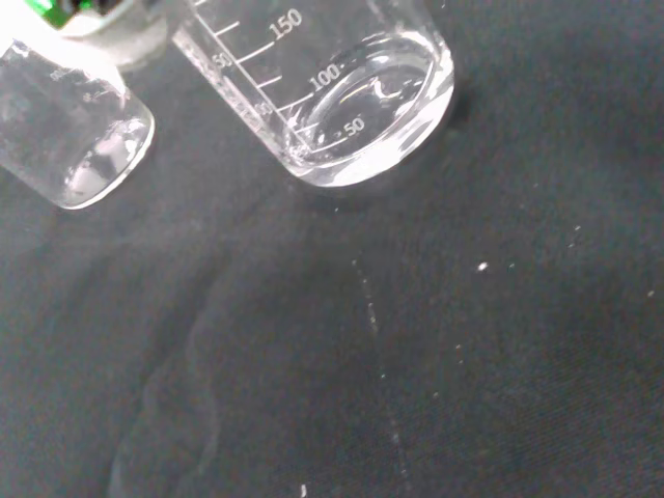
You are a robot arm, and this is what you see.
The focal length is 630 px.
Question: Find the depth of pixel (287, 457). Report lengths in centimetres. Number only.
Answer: 14.7

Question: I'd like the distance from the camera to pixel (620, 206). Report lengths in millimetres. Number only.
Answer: 139

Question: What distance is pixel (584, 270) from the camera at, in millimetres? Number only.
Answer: 135

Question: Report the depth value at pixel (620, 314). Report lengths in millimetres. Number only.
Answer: 125

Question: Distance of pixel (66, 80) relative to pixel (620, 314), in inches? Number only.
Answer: 9.2

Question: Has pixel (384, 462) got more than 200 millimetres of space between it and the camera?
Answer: no

